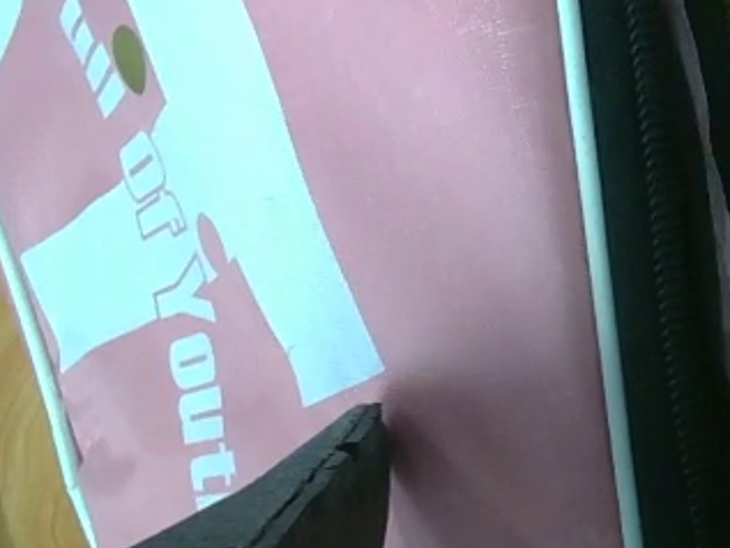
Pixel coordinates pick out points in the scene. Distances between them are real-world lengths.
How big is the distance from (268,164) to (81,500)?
98 millimetres

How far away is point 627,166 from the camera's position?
0.405 ft

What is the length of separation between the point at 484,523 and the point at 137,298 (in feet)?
0.297

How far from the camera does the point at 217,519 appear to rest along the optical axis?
0.103 metres

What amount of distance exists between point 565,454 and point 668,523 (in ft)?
0.058

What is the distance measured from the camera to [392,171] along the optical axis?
0.152 metres

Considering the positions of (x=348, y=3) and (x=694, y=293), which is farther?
(x=348, y=3)

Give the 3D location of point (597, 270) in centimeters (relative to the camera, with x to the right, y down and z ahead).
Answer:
(3.0, 0.0, 12.5)

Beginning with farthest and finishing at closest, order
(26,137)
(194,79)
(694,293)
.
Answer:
(26,137) → (194,79) → (694,293)

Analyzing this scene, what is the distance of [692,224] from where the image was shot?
0.127m

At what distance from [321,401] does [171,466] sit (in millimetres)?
47

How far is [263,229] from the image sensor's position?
0.576 feet

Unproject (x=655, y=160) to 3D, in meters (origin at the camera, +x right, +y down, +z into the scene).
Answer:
(0.037, -0.015, 0.124)

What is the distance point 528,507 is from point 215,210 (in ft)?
0.259

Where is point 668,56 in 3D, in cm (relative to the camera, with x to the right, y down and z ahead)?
(4.0, -2.9, 12.6)

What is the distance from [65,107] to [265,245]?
6.0cm

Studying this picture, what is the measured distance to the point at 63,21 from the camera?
0.675 feet

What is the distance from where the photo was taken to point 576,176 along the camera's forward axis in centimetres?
12.9

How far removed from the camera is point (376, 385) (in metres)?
0.161

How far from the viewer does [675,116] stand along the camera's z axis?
126 mm

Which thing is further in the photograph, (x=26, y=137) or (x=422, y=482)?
(x=26, y=137)

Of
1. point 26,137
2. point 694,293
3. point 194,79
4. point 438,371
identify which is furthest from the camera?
point 26,137
